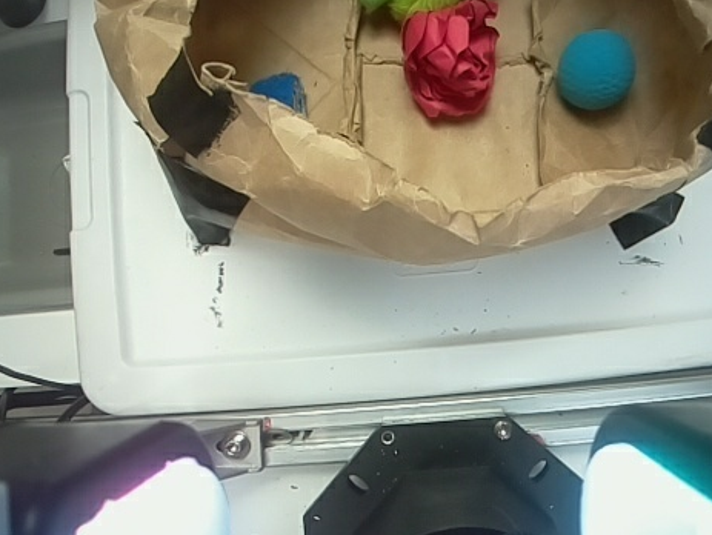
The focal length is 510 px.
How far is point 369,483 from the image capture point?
0.835ft

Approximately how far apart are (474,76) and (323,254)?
12.2 centimetres

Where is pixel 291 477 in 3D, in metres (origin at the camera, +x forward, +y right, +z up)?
(0.277, -0.036, -0.115)

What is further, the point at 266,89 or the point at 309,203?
the point at 266,89

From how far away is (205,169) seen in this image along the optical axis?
185 mm

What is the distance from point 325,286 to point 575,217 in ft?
0.509

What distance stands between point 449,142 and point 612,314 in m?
0.131

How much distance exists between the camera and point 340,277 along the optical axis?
281 millimetres

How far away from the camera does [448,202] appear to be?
0.281 m

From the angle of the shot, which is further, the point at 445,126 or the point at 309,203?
the point at 445,126

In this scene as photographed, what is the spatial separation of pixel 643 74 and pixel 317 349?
0.761ft

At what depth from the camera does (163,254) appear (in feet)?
0.952

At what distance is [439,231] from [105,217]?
0.219 metres

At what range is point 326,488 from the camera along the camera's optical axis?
25.8 cm

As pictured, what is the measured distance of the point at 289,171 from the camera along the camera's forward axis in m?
0.167

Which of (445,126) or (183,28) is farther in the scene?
(445,126)

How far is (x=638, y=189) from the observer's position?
0.154 metres

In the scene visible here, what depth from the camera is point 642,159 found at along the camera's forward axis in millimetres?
262

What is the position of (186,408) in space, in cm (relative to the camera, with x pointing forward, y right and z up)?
(28.0, -9.3, -7.7)

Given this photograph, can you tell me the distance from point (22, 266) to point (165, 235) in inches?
6.29

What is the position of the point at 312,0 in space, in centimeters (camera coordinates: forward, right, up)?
(28.9, -2.5, 15.3)
